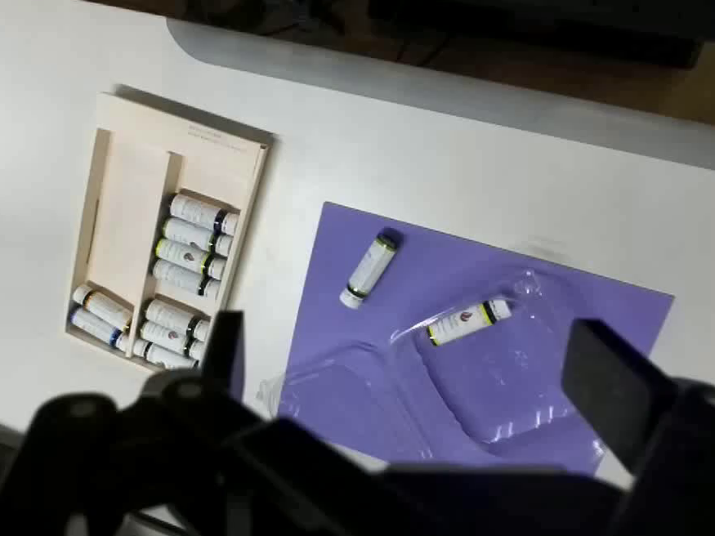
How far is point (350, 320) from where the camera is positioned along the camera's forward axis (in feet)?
2.064

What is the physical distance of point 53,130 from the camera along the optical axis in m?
0.632

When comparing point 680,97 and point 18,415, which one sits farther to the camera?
point 680,97

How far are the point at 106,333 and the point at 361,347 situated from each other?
29.4 cm

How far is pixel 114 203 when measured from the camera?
644 mm

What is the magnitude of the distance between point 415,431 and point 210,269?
0.909 ft

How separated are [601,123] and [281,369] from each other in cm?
39.7

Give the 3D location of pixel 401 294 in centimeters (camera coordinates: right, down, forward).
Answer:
(4.3, 2.7, 60.8)

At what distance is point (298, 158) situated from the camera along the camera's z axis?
1.955 ft

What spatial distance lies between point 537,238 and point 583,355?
1.425ft

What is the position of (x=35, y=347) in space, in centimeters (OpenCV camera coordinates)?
(-40.5, 10.0, 71.7)

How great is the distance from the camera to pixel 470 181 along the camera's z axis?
1.879 feet

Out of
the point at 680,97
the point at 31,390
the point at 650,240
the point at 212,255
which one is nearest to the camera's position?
the point at 650,240

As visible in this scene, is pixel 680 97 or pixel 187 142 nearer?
pixel 187 142

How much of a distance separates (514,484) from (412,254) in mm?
502

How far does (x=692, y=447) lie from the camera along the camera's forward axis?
0.100 meters

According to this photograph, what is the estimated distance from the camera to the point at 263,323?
652 mm

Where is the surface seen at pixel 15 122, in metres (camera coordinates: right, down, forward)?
(-0.383, -0.164, 0.638)

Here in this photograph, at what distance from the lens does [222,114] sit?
0.595 m

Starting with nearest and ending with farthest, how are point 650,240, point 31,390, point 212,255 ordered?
point 650,240, point 212,255, point 31,390

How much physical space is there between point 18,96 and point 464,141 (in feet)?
1.577

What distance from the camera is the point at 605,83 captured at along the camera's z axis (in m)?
1.172

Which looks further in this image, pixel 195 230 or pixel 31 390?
pixel 31 390
